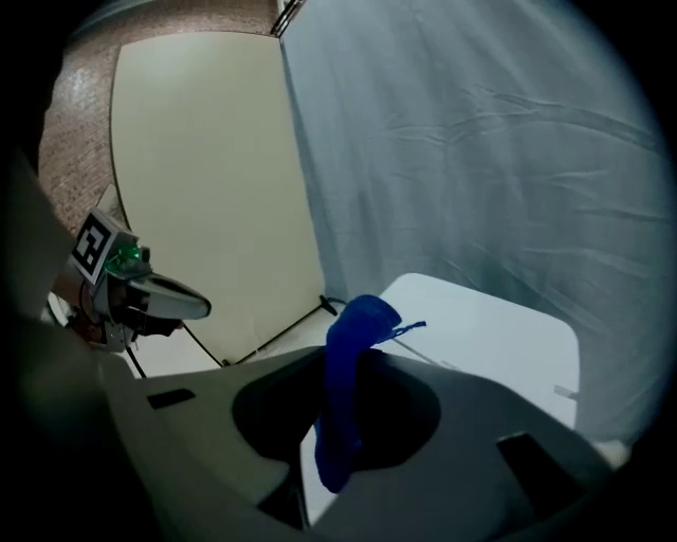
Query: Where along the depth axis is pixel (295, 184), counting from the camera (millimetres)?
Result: 803
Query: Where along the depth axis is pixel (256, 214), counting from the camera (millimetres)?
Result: 701
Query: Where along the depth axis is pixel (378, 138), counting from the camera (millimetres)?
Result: 403
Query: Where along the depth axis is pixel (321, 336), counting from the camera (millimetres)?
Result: 845
